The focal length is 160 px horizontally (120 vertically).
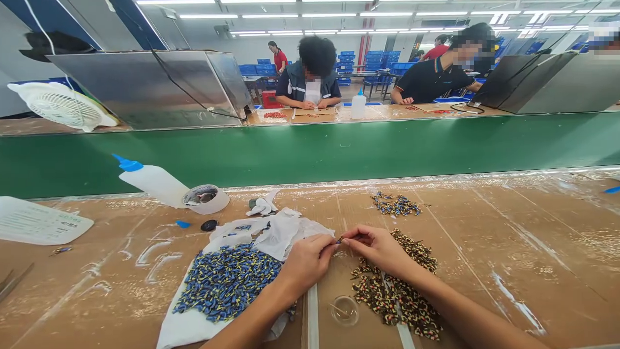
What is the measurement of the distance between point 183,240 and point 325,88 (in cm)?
136.5

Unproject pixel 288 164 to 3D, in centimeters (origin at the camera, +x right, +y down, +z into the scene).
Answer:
(-15.7, -10.4, 121.7)

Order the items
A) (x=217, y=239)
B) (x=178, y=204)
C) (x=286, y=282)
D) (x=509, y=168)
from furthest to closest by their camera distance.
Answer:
(x=509, y=168)
(x=178, y=204)
(x=217, y=239)
(x=286, y=282)

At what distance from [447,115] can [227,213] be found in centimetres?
136.6

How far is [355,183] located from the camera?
47.2cm

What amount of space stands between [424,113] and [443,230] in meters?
1.06

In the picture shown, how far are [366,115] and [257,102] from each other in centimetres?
356.2

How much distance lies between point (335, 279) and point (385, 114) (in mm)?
1135

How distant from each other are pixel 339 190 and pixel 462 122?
1.09 m

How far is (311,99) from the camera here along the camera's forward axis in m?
1.23

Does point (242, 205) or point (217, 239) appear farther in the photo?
point (242, 205)

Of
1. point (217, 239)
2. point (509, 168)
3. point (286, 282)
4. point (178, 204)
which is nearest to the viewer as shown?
point (286, 282)

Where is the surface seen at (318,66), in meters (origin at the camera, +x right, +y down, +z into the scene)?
(0.057, -0.926, 1.014)

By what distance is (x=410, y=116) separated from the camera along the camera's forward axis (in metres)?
0.94

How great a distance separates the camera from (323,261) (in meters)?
0.26

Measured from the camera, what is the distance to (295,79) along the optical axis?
43.69 inches

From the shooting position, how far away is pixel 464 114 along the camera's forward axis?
91.8 cm

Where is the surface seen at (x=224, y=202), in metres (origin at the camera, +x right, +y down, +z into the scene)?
(-0.227, 0.098, 0.441)

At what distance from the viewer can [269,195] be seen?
0.46 m

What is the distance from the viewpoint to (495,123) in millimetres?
851

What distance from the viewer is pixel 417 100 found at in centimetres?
130.4

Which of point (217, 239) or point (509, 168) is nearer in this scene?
point (217, 239)

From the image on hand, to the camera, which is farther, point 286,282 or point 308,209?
point 308,209
